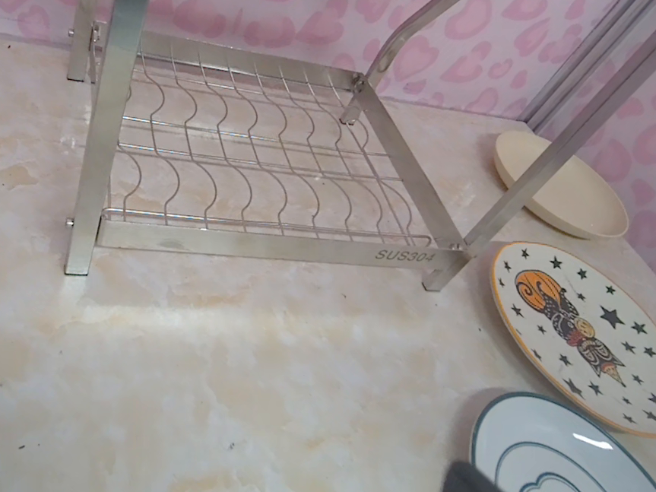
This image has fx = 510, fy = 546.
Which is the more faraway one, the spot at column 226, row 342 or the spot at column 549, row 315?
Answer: spot at column 549, row 315
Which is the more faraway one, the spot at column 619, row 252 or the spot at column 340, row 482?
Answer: spot at column 619, row 252
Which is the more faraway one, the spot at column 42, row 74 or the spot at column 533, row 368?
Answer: spot at column 533, row 368
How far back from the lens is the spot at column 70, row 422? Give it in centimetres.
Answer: 33.5
